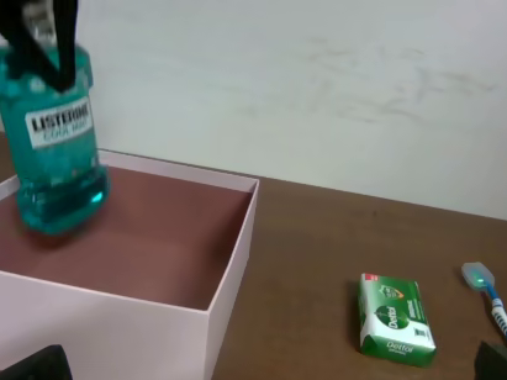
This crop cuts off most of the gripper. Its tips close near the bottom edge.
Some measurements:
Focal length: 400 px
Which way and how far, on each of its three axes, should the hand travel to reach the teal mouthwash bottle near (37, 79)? 148 millimeters left, then 47 millimeters up, then 201 millimeters forward
